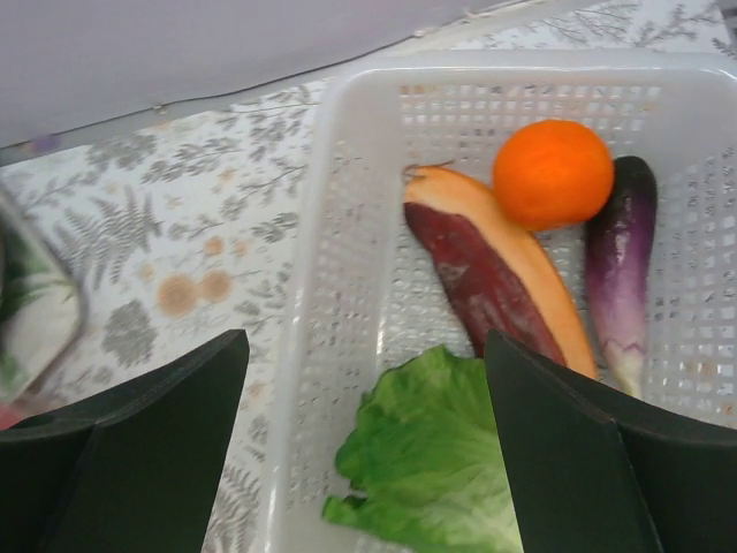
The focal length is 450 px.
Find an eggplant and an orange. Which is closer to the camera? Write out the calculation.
Eggplant: at (620, 233), depth: about 30.4 cm
Orange: at (554, 167), depth: about 27.1 cm
Comparison: 27.1 < 30.4
Answer: orange
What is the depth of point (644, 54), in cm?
26.4
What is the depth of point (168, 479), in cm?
9.2
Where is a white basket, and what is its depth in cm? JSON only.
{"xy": [370, 305], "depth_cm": 36.1}
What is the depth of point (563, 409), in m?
0.09
